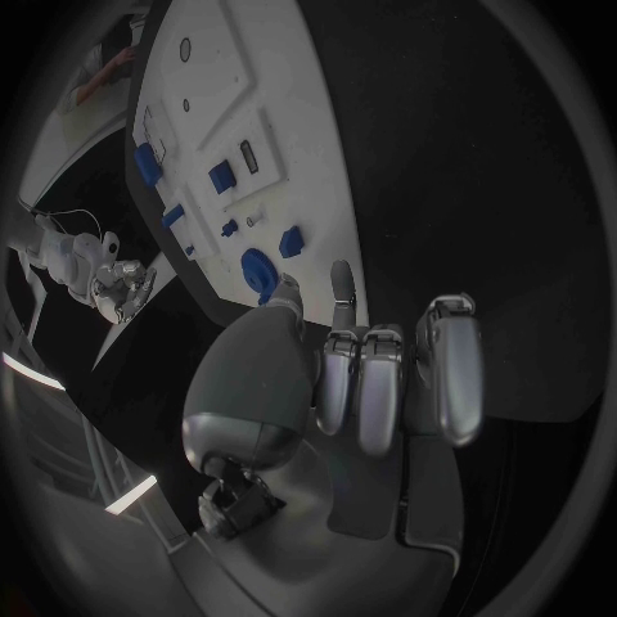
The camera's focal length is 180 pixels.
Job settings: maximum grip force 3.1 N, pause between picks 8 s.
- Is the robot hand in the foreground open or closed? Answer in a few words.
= Open, with nothing held
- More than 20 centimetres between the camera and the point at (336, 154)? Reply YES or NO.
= NO.
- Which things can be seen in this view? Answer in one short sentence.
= A robot hand, a white table with plastic parts on it, another robotic hand, and part of a person are in view.
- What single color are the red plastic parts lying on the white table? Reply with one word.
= Blue
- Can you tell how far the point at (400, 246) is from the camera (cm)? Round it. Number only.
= 13
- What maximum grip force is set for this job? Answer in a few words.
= 3.1 N
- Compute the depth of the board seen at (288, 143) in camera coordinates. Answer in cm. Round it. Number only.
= 11
